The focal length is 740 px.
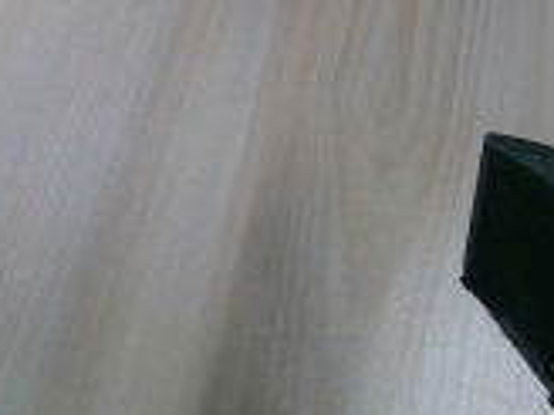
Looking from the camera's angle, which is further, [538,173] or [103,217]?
[103,217]

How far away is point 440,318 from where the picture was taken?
18.4 cm

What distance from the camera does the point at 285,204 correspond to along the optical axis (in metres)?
0.19

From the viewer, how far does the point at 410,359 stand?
7.04 inches

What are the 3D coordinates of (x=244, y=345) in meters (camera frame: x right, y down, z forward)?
(-0.008, 0.032, 0.176)

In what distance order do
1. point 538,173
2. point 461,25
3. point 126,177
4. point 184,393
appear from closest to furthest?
point 538,173 → point 184,393 → point 126,177 → point 461,25

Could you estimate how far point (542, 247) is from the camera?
9.2 centimetres

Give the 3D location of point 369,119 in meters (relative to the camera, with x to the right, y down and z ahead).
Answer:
(0.025, -0.024, 0.205)

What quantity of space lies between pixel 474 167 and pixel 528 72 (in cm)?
3.6

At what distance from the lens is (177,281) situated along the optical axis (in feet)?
0.59

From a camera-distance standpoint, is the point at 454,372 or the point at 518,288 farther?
the point at 454,372

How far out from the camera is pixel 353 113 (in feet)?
0.67

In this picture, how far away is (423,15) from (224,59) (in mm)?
62

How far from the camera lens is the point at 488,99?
8.33 inches

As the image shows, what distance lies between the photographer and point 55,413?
0.538ft

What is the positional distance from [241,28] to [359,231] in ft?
0.23

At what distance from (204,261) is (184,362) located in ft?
0.08

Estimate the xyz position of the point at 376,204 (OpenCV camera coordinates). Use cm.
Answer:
(2.5, -0.1, 19.5)

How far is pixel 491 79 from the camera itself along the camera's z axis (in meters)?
0.21

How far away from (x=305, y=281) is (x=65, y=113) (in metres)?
0.08

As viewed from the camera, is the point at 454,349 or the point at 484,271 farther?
the point at 454,349

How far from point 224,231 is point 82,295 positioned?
39 millimetres

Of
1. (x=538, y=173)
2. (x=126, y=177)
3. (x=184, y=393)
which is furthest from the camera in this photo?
(x=126, y=177)
